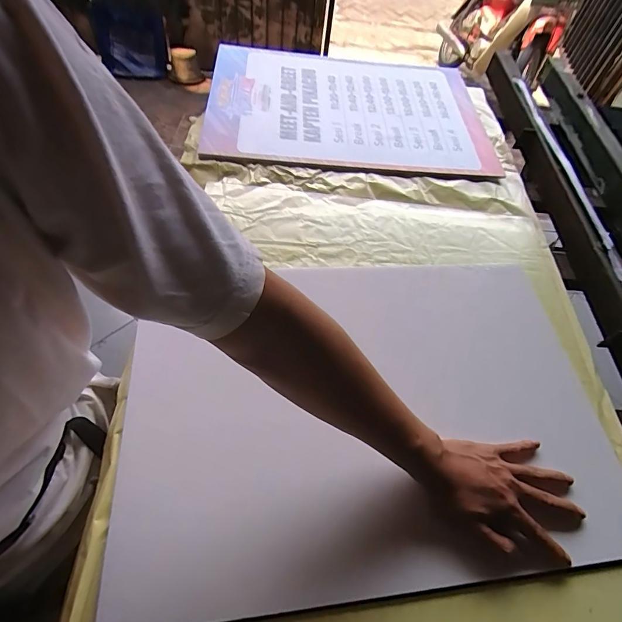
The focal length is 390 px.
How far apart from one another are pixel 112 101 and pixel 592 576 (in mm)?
603

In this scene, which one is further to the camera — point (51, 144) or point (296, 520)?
point (296, 520)

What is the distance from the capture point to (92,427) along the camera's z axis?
463 mm

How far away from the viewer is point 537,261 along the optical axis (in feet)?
2.17

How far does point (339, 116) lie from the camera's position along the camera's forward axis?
2.681 feet

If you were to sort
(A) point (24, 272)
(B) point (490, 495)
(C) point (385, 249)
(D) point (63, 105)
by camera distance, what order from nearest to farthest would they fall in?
1. (D) point (63, 105)
2. (A) point (24, 272)
3. (B) point (490, 495)
4. (C) point (385, 249)

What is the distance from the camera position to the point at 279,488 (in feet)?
1.61

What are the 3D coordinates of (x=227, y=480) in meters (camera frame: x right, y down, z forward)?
(-0.106, 0.216, 0.499)

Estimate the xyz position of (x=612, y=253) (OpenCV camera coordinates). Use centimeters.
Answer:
(48.9, -9.3, 63.7)

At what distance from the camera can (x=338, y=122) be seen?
0.80 meters

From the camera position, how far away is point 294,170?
0.71 m

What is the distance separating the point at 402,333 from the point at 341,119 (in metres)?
0.48

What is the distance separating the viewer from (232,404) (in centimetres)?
52.5

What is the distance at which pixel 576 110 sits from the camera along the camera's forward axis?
90.6cm

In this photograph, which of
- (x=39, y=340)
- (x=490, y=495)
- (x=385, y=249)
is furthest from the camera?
(x=385, y=249)

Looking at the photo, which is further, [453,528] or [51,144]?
[453,528]

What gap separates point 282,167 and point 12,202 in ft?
1.87

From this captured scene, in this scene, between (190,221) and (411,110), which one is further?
(411,110)

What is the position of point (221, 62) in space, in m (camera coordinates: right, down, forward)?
(-0.197, -0.545, 0.859)

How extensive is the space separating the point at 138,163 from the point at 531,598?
0.54 metres

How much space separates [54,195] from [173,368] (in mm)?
361

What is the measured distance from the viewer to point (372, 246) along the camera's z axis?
0.65 m

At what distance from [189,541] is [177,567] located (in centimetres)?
2.8
